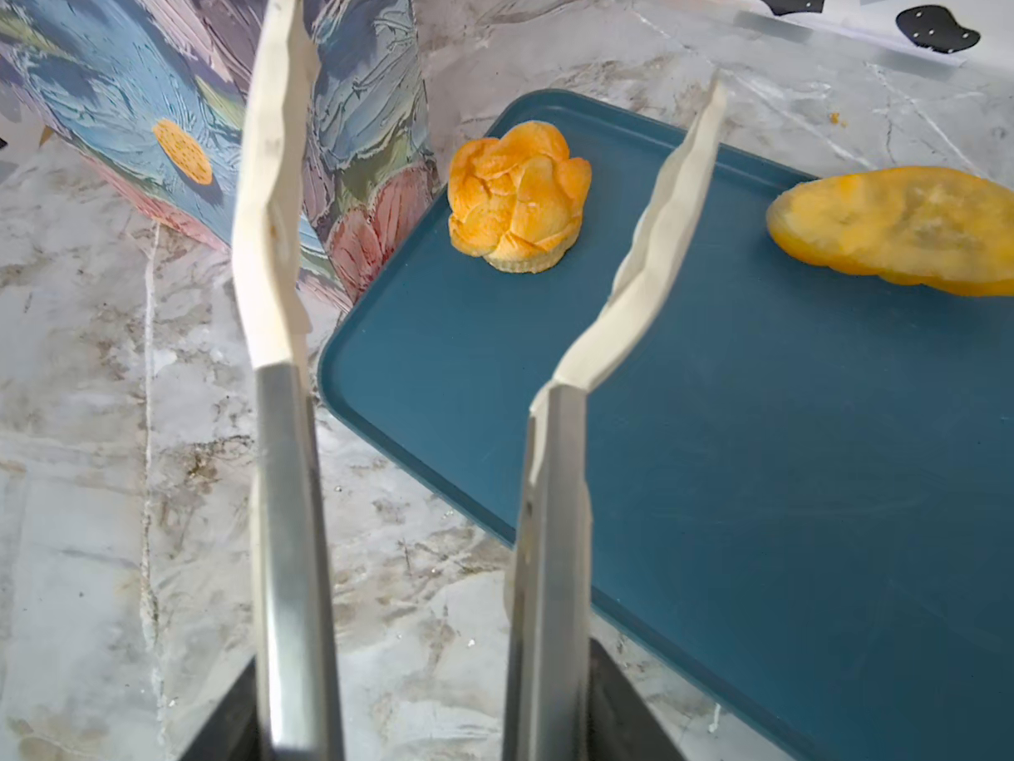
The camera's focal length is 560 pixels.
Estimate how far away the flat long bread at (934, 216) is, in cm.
27.1
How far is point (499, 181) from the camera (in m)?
0.330
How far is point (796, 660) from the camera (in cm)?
24.4
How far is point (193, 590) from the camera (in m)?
0.306
